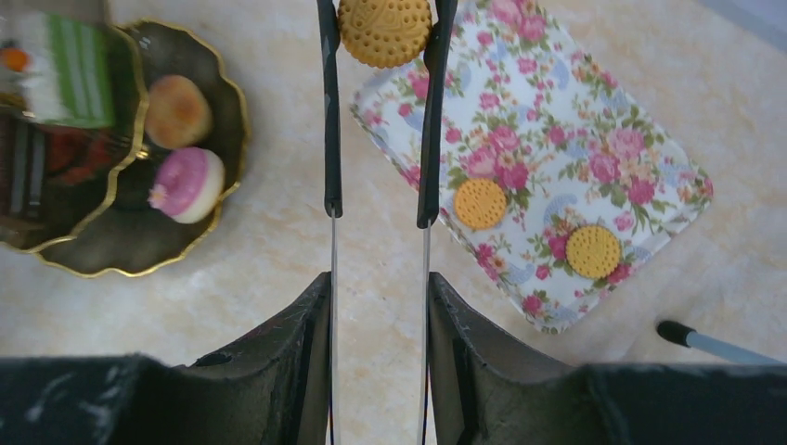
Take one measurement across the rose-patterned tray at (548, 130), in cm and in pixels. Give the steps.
Real size ≈ 21.3 cm
Edges: (449, 228), (615, 80)
Size in pixels = sqrt((615 - 449)^2 + (228 - 80)^2) = 222 px
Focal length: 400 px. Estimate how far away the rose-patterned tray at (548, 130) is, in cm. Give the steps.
Depth = focal length * real size / size in pixels = 400 * 21.3 / 222 = 38.4 cm
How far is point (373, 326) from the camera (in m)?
0.375
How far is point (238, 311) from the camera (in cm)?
38.2
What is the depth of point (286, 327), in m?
0.091
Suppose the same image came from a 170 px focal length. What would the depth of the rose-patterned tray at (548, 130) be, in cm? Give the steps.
Depth = focal length * real size / size in pixels = 170 * 21.3 / 222 = 16.3 cm
